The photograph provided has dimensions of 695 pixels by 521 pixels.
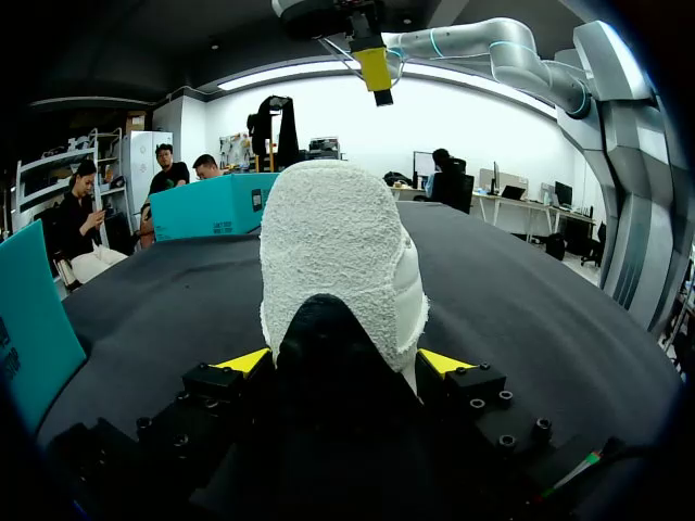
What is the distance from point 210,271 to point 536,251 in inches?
23.43

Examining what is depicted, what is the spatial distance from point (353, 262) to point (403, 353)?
0.140ft

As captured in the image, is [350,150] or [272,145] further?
[350,150]

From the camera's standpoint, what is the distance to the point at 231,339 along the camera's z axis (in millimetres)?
161

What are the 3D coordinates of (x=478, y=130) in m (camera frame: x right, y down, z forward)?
(2.026, -2.068, 2.624)

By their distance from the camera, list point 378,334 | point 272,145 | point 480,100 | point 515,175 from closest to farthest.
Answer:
point 378,334, point 272,145, point 480,100, point 515,175

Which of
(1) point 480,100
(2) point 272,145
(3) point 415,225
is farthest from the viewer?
(1) point 480,100

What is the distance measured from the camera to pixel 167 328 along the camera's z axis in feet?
0.54

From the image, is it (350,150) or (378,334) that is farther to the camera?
(350,150)

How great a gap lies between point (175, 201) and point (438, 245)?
59.1 cm

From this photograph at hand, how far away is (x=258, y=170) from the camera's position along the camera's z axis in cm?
254.5

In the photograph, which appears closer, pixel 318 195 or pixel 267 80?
pixel 318 195

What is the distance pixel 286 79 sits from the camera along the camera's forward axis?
98.83 inches

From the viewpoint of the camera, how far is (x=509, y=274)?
260 mm

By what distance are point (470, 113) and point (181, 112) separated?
4.34m

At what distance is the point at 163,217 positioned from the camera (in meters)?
0.45

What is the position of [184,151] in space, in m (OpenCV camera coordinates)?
(-2.398, -1.702, 2.460)

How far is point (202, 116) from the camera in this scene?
265.7cm

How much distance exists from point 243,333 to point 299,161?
2.66 metres

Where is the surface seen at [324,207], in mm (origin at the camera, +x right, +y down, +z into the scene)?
(-8, -23, 87)

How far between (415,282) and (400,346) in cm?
2.8

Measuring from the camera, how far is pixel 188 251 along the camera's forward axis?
0.38 meters

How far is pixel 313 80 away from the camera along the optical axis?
255.0 centimetres
